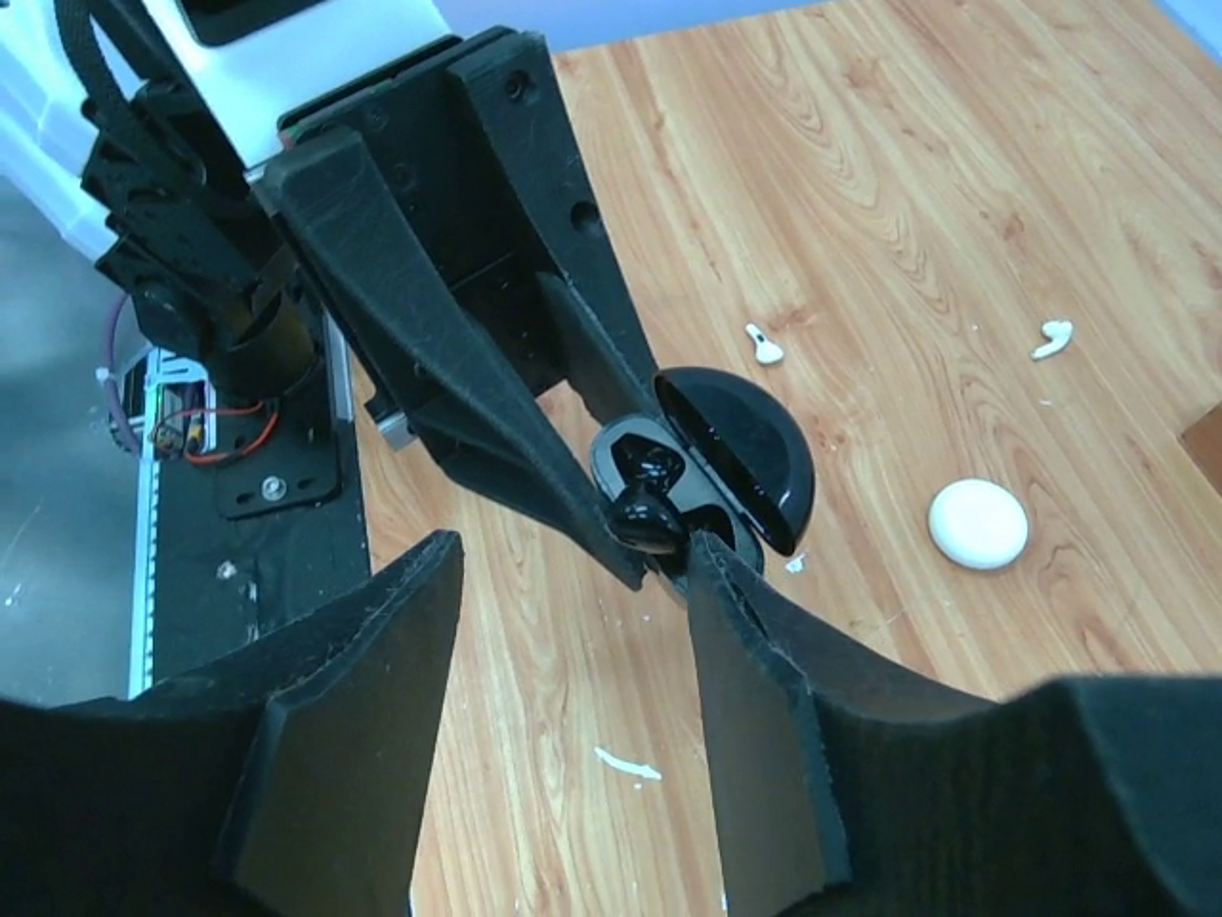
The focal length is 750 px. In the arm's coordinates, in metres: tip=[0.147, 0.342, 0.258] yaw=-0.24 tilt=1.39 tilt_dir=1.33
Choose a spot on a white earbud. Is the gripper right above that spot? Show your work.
White earbud: pixel (770, 352)
Where the gripper would land: (599, 745)
Gap right in the image: about 0.106 m
Gap up in the image: about 0.230 m
Image right, in the arm's axes = (cos(yaw), sin(yaw)) = (cos(-0.24), sin(-0.24)) = (0.971, -0.238)
Image up, in the arm's axes = (-sin(yaw), cos(yaw)) = (0.238, 0.971)
Move = gap right * image right + gap up * image up = 0.106 * (0.971, -0.238) + 0.230 * (0.238, 0.971) = (0.158, 0.198) m
New position = tip + move = (0.147, 0.342) + (0.158, 0.198) = (0.305, 0.540) m
Distance to move = sqrt(0.158^2 + 0.198^2) = 0.253 m
Lined up (within 0.02 m)? 0.253 >= 0.02, so no
